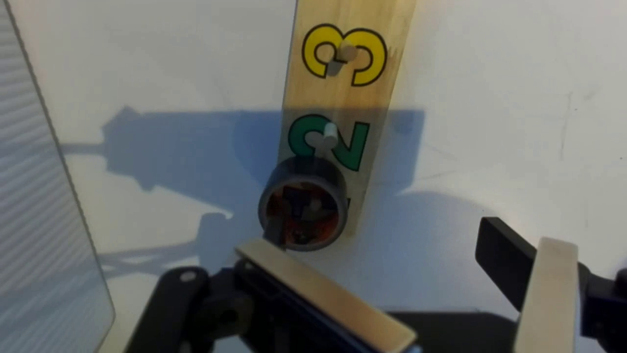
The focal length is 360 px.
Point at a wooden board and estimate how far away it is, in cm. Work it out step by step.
Pixel: (345, 98)
Edges: (285, 92), (385, 118)
Apparent span = sqrt((385 - 285)^2 + (118 - 92)^2) = 103 px
Physical span ≈ 5.3 cm
Depth = focal length * physical span / apparent span = 360 * 5.3 / 103 = 18.5 cm
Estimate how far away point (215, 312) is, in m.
0.10
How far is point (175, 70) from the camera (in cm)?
19.4
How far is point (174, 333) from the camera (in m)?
0.08
